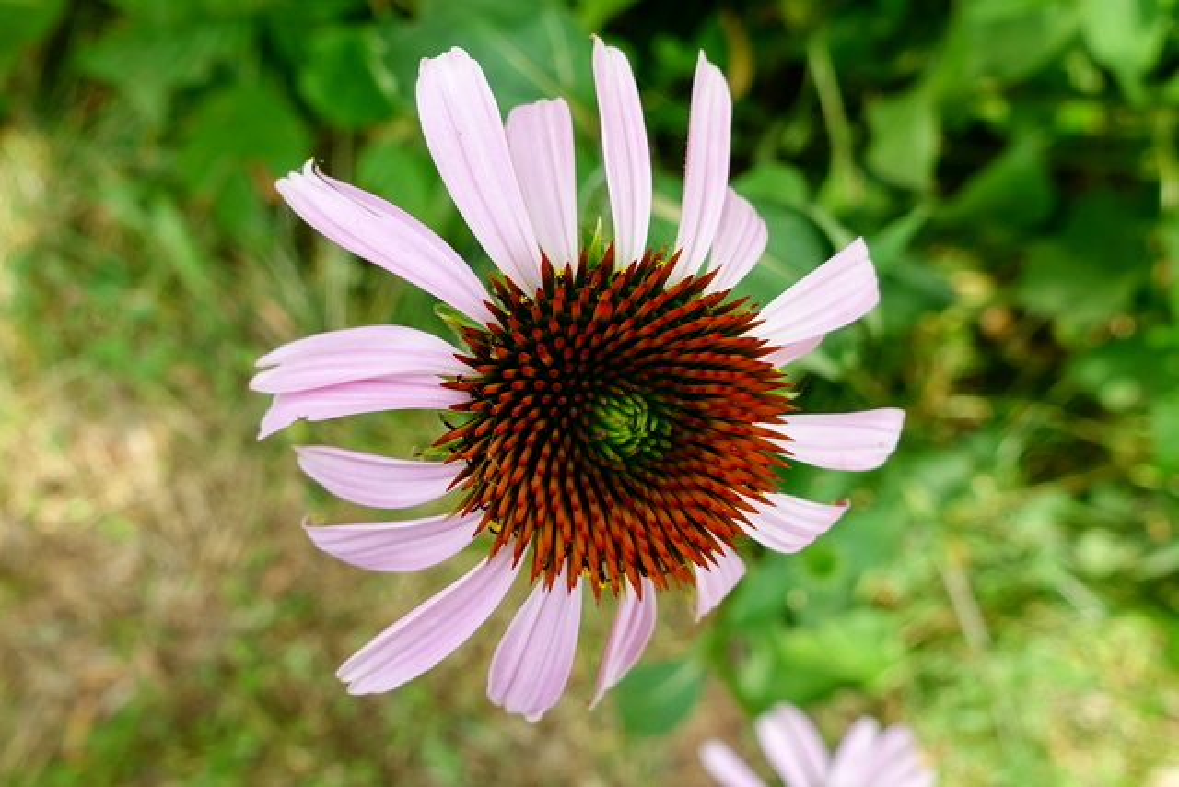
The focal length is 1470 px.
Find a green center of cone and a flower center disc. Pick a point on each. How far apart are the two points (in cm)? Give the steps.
Green center of cone: at (627, 426), depth: about 14.2 cm
Flower center disc: at (618, 421), depth: about 14.1 cm
Offset across the image: about 0.1 cm
Depth offset = 14.2 - 14.1 = 0.1 cm
Total distance = sqrt(offset across the image^2 + depth offset^2) = sqrt(0.1^2 + 0.1^2) = 0.1 cm
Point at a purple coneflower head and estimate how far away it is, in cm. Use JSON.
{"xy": [571, 382], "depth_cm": 14.2}
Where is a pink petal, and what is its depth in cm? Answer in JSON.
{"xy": [478, 161], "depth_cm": 13.4}
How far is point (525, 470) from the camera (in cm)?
14.3
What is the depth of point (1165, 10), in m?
0.171
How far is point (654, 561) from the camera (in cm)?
14.5
